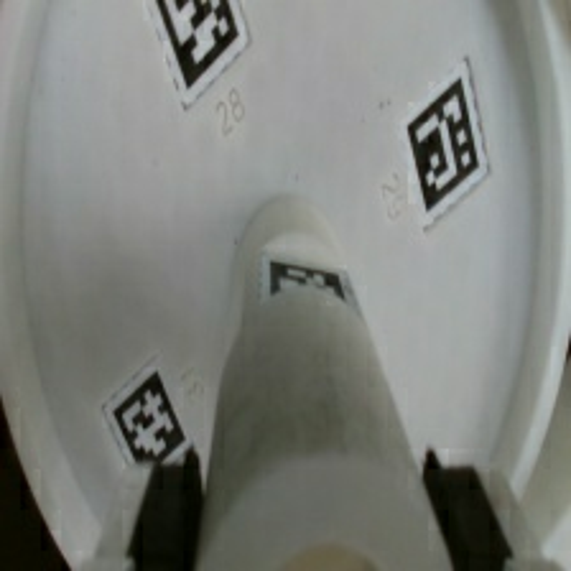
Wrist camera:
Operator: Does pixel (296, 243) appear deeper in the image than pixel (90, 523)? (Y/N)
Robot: N
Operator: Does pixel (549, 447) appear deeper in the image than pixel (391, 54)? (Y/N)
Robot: Y
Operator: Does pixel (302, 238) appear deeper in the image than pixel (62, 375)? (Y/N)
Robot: N
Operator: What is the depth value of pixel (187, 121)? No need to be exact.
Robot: approx. 14cm
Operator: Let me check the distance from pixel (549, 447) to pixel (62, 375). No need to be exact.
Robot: approx. 19cm
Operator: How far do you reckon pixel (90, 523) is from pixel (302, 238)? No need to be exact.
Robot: approx. 11cm
